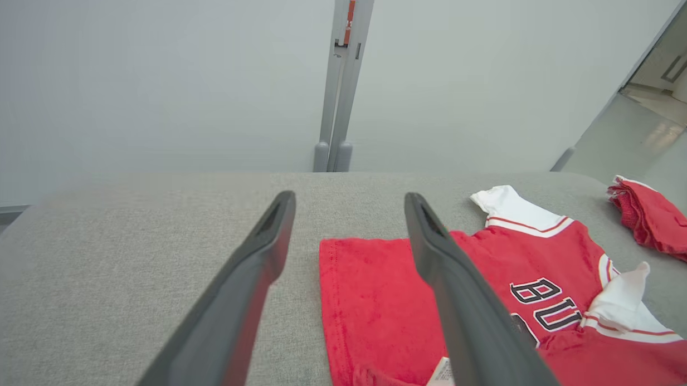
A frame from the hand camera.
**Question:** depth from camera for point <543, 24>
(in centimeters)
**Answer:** around 66.8 cm

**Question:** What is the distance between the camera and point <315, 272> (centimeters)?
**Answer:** around 30.1 cm

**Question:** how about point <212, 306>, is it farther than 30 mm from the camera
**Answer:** yes

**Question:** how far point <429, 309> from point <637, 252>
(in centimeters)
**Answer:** around 41.2 cm

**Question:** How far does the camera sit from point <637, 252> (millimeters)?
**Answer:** around 422 mm

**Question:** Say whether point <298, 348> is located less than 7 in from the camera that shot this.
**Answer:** no

